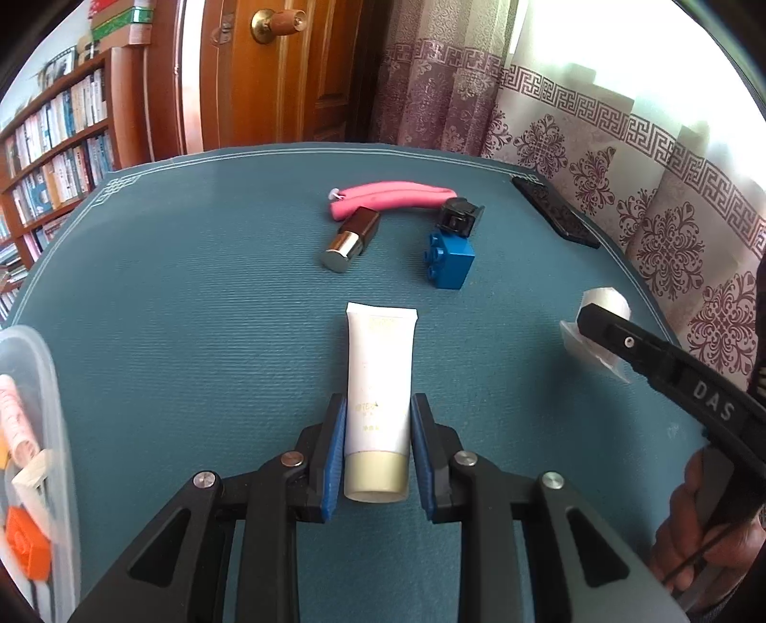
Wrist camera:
1. Trimming the picture strip by strip from its bottom, does the cream tube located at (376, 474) survive longer than the blue brick located at (450, 254)?
no
2. If the camera focused exactly on the cream tube, would the blue brick located at (450, 254) be blurred because it lies behind the focus or in front of the focus?
behind the focus
3. If the image is read out row by row starting from the top, is the blue brick located at (450, 254) reached after the cream tube?
no
